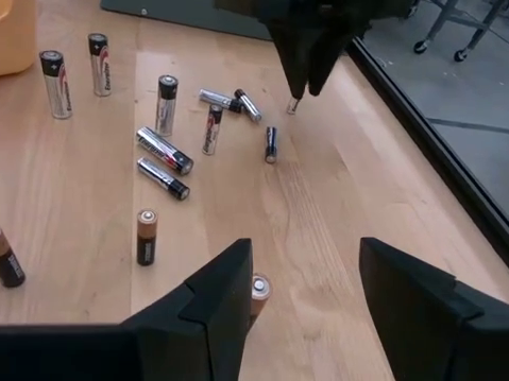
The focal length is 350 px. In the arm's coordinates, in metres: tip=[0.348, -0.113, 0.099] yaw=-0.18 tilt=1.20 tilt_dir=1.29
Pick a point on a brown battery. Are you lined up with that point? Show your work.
Brown battery: pixel (260, 280)
Spot straight below the gripper: (237, 372)
Gap right in the picture ≈ -0.001 m
Gap up in the picture ≈ 0.023 m
Picture right, in the arm's axes = (cos(yaw), sin(yaw)) = (cos(-0.18), sin(-0.18)) = (0.984, -0.179)
Picture up, in the arm's axes = (-sin(yaw), cos(yaw)) = (0.179, 0.984)
Move = gap right · picture right + gap up · picture up = -0.001 · (0.984, -0.179) + 0.023 · (0.179, 0.984) = (0.003, 0.023) m
Goal = tip + move = (0.348, -0.113) + (0.003, 0.023) = (0.351, -0.090) m
Length of the move = √(0.003² + 0.023²) = 0.023 m
Lined up (within 0.02 m)? 0.023 ≥ 0.02, so no
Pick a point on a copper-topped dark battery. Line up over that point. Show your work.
Copper-topped dark battery: pixel (147, 219)
Spot straight below the gripper: (237, 372)
Gap right in the picture ≈ -0.060 m
Gap up in the picture ≈ 0.053 m
Picture right, in the arm's axes = (cos(yaw), sin(yaw)) = (cos(-0.18), sin(-0.18)) = (0.984, -0.179)
Picture up, in the arm's axes = (-sin(yaw), cos(yaw)) = (0.179, 0.984)
Move = gap right · picture right + gap up · picture up = -0.060 · (0.984, -0.179) + 0.053 · (0.179, 0.984) = (-0.050, 0.063) m
Goal = tip + move = (0.348, -0.113) + (-0.050, 0.063) = (0.298, -0.050) m
Length of the move = √((-0.050)² + 0.063²) = 0.080 m
Lined up to begin with (within 0.02 m)? 0.080 ≥ 0.02, so no
